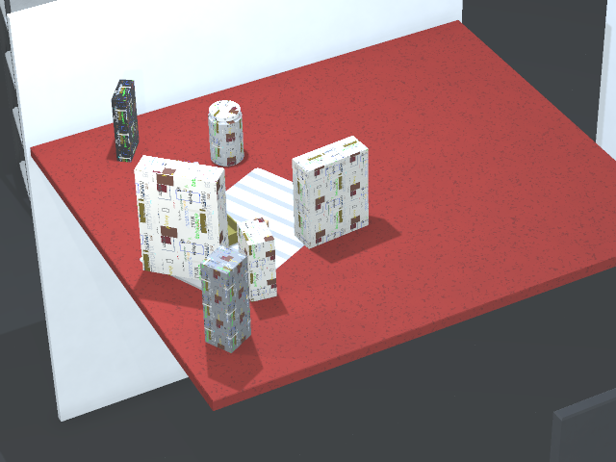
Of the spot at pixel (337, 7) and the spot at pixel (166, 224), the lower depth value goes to the spot at pixel (166, 224).
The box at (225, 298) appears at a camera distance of 14.1ft.
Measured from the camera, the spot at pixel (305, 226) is 15.2ft away.
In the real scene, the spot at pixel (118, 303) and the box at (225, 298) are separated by 3.9ft, point to point.
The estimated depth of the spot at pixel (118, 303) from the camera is 17.9ft.
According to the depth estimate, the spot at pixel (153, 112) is 16.9ft from the camera.
